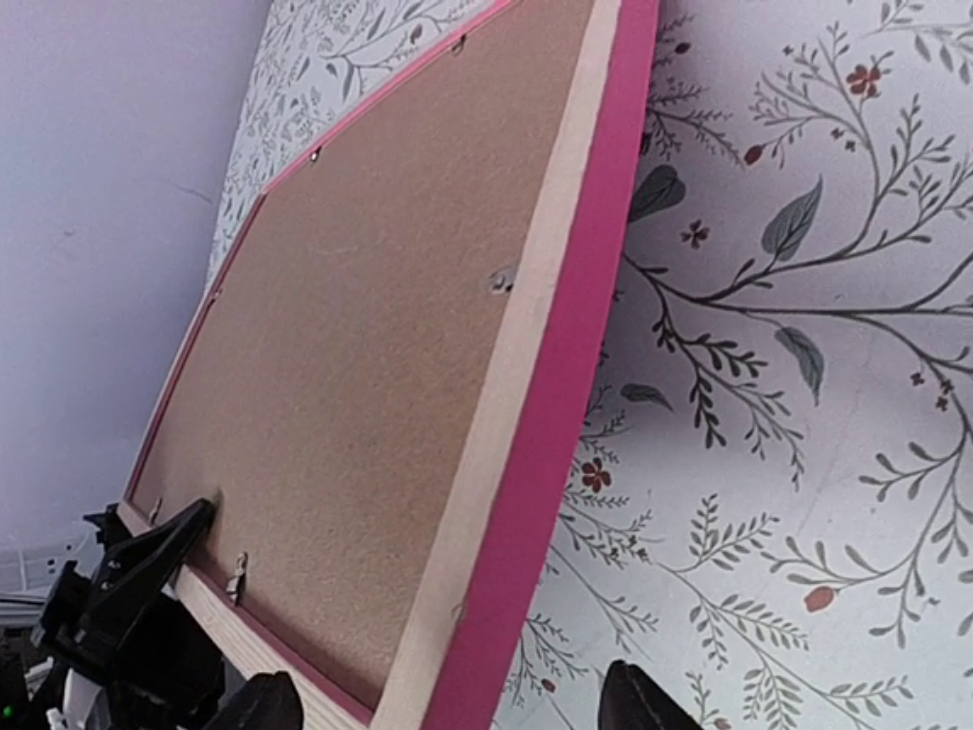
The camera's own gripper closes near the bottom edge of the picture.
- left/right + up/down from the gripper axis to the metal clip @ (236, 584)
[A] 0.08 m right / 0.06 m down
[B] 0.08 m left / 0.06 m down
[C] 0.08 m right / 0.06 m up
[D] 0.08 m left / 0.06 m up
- [B] 0.08 m left / 0.06 m down
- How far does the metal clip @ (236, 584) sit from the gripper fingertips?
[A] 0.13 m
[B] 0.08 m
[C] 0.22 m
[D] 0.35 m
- [A] 0.13 m
